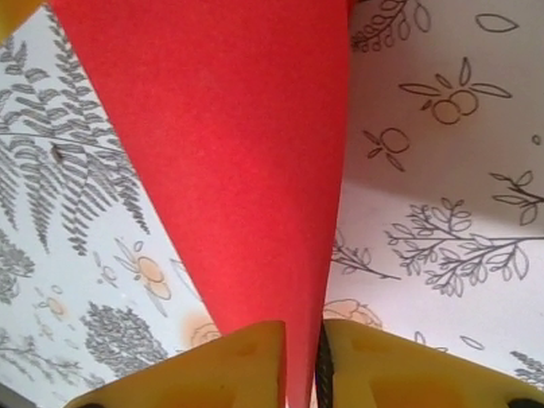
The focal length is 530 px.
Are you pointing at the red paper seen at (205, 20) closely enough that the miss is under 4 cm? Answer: No.
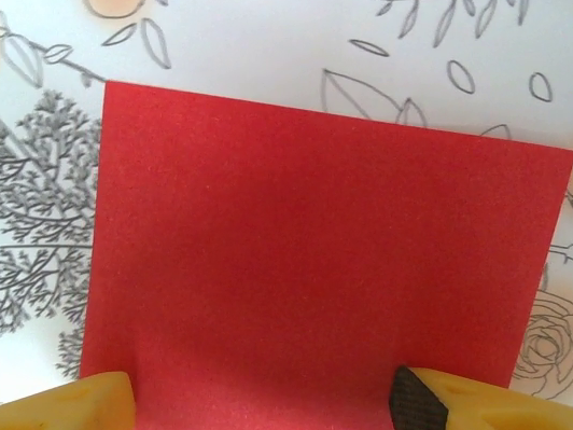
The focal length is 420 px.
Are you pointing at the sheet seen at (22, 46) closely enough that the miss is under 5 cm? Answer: No.
